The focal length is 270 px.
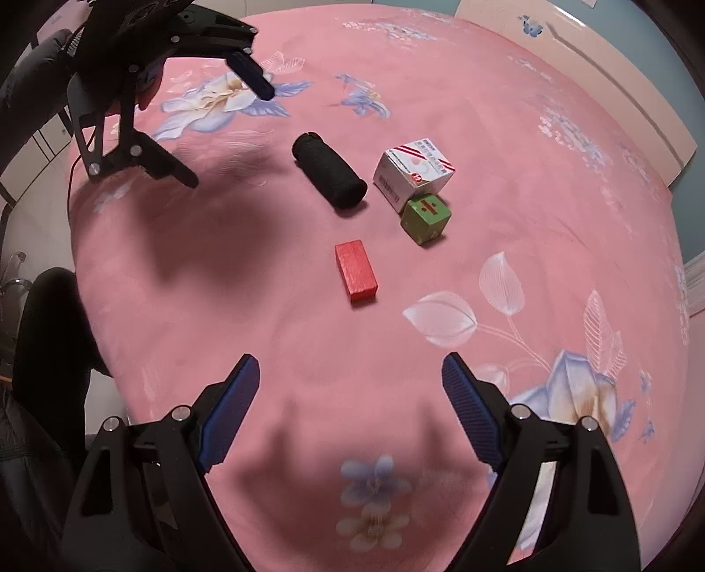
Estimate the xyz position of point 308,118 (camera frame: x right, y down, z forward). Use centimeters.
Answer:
(-4.7, -19.4, 26.3)

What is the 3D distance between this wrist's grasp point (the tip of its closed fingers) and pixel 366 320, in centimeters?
6.0

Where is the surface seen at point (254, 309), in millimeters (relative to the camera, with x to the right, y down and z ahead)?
(-65, 15, 178)

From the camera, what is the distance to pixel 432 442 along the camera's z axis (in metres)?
0.152

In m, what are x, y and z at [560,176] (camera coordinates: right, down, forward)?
(0.327, -0.174, 0.297)

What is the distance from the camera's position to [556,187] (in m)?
0.282

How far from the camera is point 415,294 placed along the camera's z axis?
0.198m

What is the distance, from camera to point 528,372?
176 mm

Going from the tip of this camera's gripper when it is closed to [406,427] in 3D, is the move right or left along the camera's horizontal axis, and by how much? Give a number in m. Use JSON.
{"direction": "right", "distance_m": 0.035}

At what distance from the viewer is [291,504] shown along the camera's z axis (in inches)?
5.09

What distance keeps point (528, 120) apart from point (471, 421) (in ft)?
1.823

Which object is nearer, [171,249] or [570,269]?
[171,249]

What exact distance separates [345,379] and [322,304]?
2.11 inches

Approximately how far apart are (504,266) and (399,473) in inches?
7.49

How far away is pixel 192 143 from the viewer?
0.229 metres

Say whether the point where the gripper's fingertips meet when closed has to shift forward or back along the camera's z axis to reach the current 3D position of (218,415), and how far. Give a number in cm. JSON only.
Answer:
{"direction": "back", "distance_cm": 5.6}

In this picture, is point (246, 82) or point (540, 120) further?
point (540, 120)

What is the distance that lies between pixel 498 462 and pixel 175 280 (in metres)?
0.220

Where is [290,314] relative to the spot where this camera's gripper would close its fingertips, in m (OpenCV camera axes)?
(-0.042, -0.019, 0.052)

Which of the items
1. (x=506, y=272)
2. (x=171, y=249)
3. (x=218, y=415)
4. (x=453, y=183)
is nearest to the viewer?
(x=218, y=415)

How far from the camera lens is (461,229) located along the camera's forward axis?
0.745ft

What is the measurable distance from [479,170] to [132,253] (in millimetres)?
364

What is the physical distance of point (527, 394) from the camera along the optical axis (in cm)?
16.9

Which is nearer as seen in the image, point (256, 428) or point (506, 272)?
point (256, 428)

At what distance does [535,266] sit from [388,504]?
24.1 centimetres

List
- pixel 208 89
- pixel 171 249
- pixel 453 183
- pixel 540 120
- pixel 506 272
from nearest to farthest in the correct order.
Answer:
pixel 171 249, pixel 506 272, pixel 453 183, pixel 208 89, pixel 540 120

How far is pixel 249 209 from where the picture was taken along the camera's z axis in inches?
8.20
